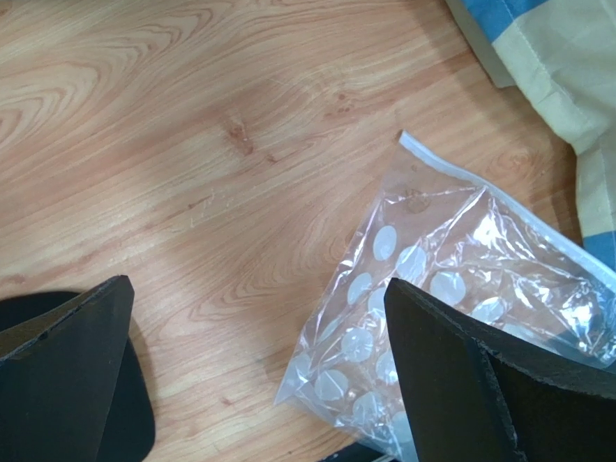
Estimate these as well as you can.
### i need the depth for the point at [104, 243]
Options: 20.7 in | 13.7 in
13.7 in

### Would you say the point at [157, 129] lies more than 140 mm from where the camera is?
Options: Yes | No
Yes

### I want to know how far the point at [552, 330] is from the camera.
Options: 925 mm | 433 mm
433 mm

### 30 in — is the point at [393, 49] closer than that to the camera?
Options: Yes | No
Yes

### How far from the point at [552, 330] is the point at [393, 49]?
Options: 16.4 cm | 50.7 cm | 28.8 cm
28.8 cm

